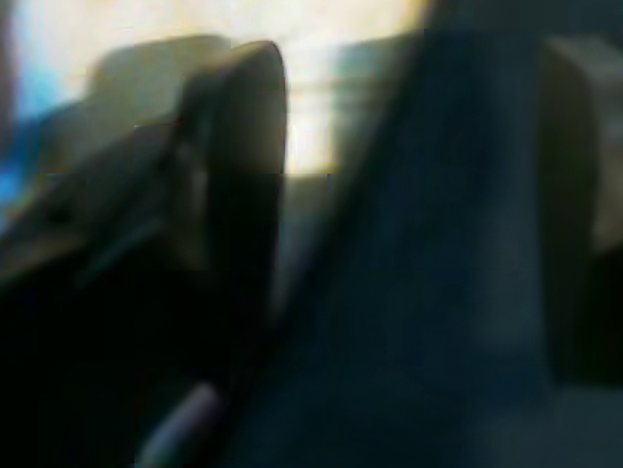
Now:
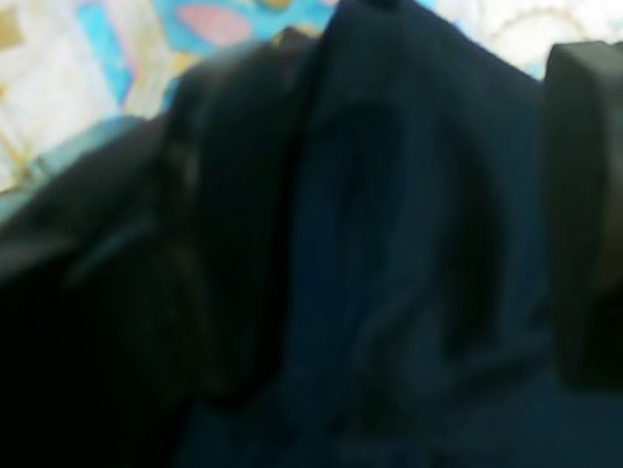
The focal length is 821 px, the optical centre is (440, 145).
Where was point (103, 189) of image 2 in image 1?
on the gripper
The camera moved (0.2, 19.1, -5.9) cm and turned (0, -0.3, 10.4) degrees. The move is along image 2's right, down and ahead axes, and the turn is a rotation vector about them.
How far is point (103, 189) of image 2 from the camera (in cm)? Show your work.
Match in image 1: it moves with the camera, so can't triangulate
Estimated depth ≈ 8.5 cm
